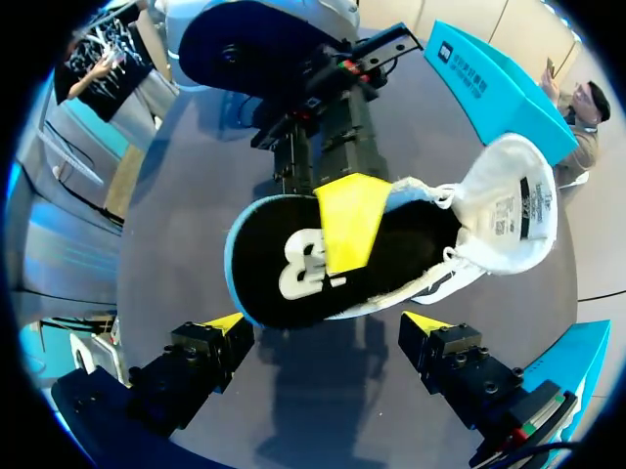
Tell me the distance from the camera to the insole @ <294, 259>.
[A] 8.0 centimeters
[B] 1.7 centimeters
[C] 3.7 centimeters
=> A
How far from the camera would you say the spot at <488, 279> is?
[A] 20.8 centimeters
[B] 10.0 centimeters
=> A
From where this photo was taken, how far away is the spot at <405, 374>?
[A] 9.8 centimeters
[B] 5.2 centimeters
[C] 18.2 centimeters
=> C
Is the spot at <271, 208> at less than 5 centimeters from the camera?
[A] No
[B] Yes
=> A
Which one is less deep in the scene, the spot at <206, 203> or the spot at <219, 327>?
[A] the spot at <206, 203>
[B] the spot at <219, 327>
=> B
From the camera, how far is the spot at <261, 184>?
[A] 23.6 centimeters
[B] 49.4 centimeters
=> A
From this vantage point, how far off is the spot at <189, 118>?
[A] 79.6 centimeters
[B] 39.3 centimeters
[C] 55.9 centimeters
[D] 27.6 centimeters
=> D
